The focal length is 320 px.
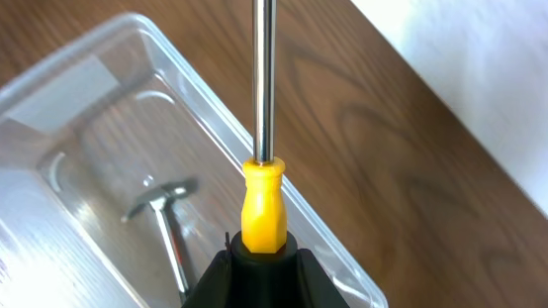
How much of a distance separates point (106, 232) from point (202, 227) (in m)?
0.094

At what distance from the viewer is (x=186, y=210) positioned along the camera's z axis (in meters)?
0.326

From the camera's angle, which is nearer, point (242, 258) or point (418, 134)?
point (242, 258)

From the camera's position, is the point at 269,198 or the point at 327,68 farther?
the point at 327,68

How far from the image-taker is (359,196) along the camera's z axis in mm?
362

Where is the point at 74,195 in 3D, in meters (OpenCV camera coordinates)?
(-0.198, 0.041, 0.308)

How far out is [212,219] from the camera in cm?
33.0

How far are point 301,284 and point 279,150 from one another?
279 mm

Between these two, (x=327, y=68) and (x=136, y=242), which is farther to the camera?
(x=327, y=68)

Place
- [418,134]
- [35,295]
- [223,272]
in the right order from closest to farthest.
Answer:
[223,272], [35,295], [418,134]

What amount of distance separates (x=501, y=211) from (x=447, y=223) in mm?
73

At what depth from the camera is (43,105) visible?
0.252 m

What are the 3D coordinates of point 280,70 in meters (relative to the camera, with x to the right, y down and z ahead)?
(0.007, -0.093, 0.363)

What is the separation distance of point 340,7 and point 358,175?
0.658 ft

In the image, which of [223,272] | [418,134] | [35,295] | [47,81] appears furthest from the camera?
[418,134]

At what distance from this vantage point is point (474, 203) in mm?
387

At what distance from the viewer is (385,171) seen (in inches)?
14.63

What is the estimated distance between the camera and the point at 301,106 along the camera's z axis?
0.362 m

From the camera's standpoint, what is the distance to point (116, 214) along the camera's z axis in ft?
1.027

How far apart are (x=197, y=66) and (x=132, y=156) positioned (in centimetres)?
11.8

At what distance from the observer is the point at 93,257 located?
0.999 ft

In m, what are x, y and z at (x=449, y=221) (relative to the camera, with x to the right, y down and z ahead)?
(0.204, 0.078, 0.379)

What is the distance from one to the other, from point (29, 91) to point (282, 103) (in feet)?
0.758
